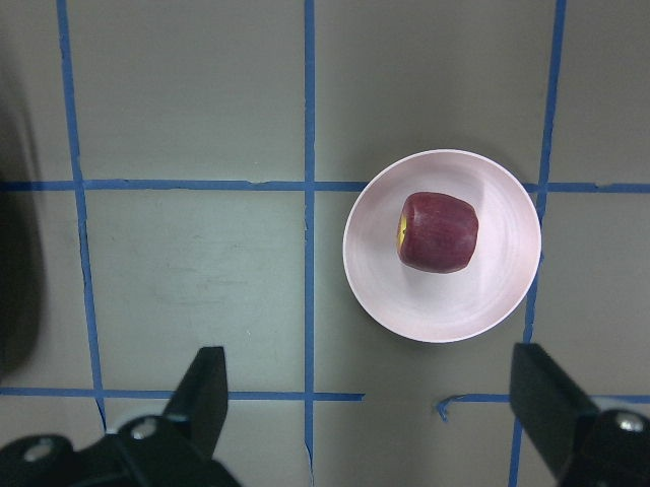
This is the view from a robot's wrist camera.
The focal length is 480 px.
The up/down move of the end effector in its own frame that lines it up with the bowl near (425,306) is 0.10 meters down.
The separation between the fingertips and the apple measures 0.28 meters.
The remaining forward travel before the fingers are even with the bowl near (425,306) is 0.34 meters.
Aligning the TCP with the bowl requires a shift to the right.
